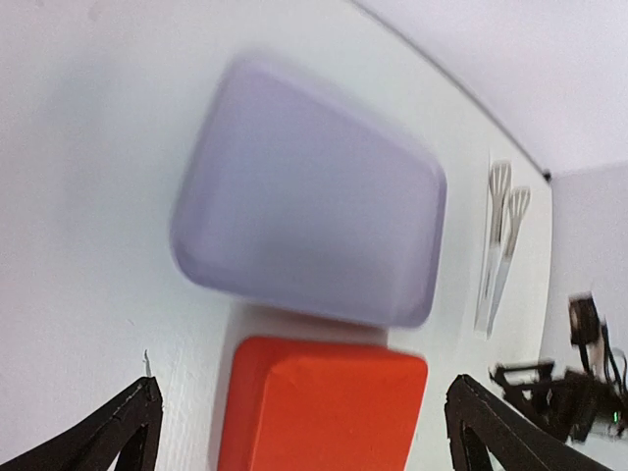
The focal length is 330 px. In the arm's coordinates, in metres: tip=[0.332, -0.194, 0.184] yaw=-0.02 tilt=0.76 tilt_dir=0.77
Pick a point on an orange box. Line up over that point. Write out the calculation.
Orange box: pixel (315, 406)
Spot straight below the gripper: (174, 310)
Offset right in the image: about 0.087 m
Offset up in the image: about -0.073 m
Image right, in the arm's axes = (cos(yaw), sin(yaw)) = (cos(-0.02), sin(-0.02)) = (1.000, -0.020)
Image up, in the arm's axes = (-sin(yaw), cos(yaw)) = (0.020, 1.000)
Move = offset right * image right + offset up * image up = 0.087 * (1.000, -0.020) + (-0.073) * (0.020, 1.000) = (0.086, -0.075) m
Goal = tip + move = (0.332, -0.194) + (0.086, -0.075) = (0.418, -0.269) m
Distance to move = sqrt(0.086^2 + (-0.075)^2) = 0.114 m
Lined up before moving (within 0.02 m)? 0.114 >= 0.02, so no
